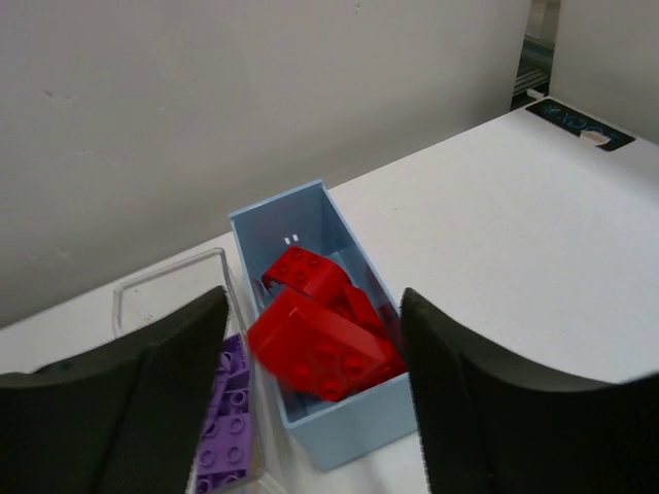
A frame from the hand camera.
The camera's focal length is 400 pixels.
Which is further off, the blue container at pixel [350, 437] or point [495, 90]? Point [495, 90] lies farther out.
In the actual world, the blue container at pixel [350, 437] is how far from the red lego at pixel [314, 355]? Close to 5.2 cm.
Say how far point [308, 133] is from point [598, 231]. Looks like 28.2 cm.
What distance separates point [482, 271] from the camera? Roughly 30.4 cm from the viewpoint.
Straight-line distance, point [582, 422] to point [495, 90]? 51.9 cm
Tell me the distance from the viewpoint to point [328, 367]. Somewhere near 19.8 cm.
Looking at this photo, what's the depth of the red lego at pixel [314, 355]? It's 19.5 cm away.
